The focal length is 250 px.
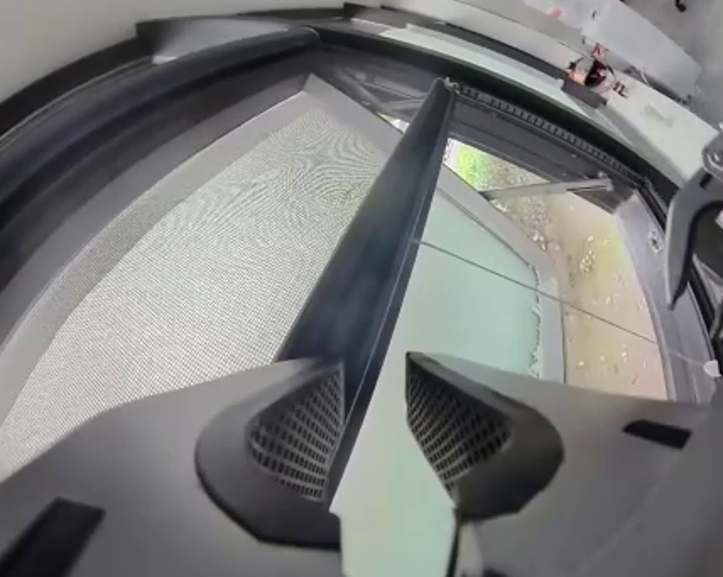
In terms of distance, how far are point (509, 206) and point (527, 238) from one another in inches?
4.04

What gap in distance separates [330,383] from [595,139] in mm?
595

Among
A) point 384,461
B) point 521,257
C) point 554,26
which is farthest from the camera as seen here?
point 554,26

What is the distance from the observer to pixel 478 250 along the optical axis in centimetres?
51.9

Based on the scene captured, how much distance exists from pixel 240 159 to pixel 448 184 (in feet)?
1.400

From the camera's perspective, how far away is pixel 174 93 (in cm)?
19.4

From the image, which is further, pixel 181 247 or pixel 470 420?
pixel 181 247

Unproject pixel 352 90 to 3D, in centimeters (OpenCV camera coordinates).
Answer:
(-2.4, -40.4, 42.2)

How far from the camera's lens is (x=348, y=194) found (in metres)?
0.403

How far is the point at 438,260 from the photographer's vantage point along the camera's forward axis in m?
0.447

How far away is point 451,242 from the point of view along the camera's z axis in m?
0.485

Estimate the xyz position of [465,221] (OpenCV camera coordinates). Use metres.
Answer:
(0.236, -0.145, 0.533)

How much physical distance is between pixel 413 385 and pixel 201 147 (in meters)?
0.390

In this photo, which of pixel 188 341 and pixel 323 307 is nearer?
pixel 323 307

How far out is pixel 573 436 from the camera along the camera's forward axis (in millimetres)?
48

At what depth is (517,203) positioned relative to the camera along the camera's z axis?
510 mm

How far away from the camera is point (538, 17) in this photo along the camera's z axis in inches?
46.14

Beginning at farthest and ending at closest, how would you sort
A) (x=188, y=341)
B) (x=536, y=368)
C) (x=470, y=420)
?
(x=536, y=368) > (x=188, y=341) > (x=470, y=420)

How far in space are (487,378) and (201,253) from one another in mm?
306

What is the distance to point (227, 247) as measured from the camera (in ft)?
0.950

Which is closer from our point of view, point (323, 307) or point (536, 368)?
point (323, 307)

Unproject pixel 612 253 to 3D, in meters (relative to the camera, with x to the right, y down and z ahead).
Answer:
(1.636, -0.141, 1.240)
